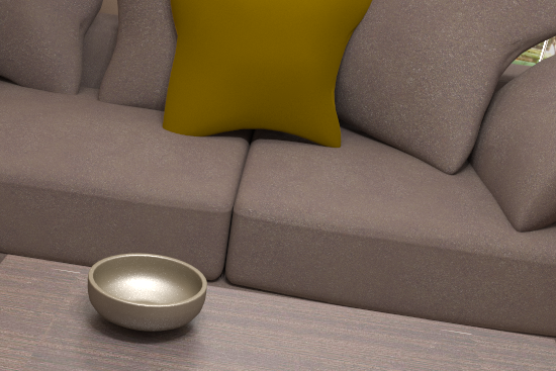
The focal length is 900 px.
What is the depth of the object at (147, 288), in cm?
166.2
